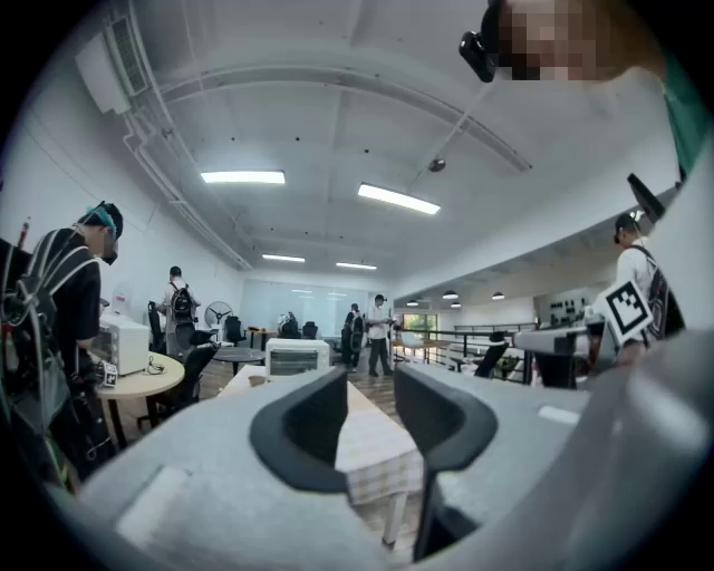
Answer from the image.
> between the point at column 239, row 356 and the point at column 507, row 187 which is further from camera
The point at column 507, row 187.
> Does the point at column 420, row 254 or the point at column 416, row 342 sit farther from the camera?
The point at column 420, row 254.
> Would the point at column 242, row 205 be farther from the viewpoint than the point at column 366, row 160?
Yes.
> Guess how far the point at column 247, row 293 is from the lens. In feet, please.
About 15.6 feet.
> Kindly provide the distance between the point at column 366, row 160 and the point at column 416, row 342. In feet, please.
About 11.3 feet.
